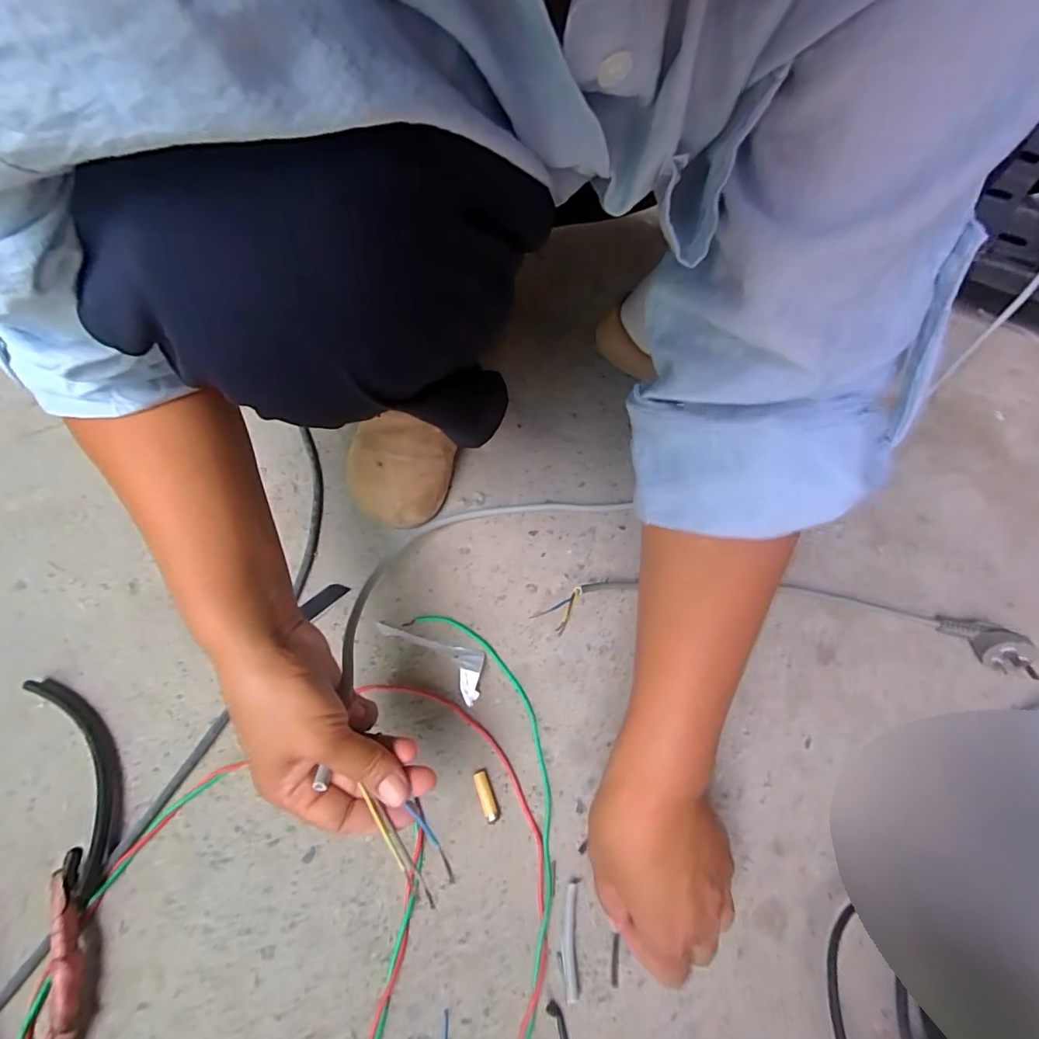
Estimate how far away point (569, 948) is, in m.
0.323
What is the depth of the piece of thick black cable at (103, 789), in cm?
36.4
